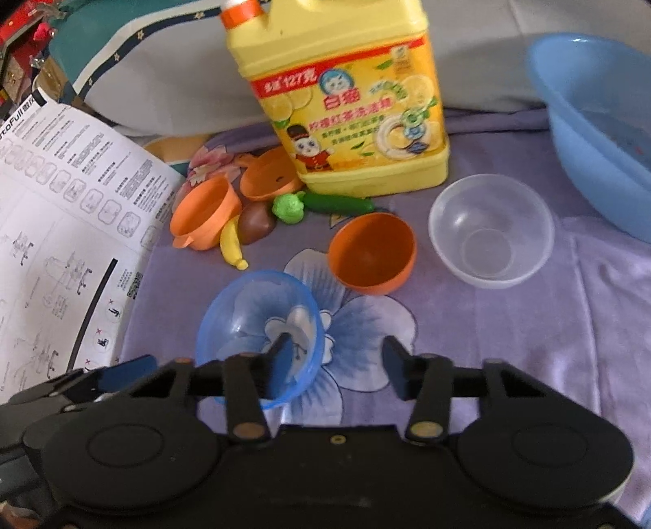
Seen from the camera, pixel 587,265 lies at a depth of 18.0 cm.
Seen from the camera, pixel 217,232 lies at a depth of 31.8 cm.
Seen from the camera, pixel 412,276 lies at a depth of 23.3 cm.
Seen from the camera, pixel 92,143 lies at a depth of 37.9 cm.
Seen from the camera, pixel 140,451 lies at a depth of 4.2 cm.
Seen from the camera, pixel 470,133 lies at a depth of 28.9 cm.
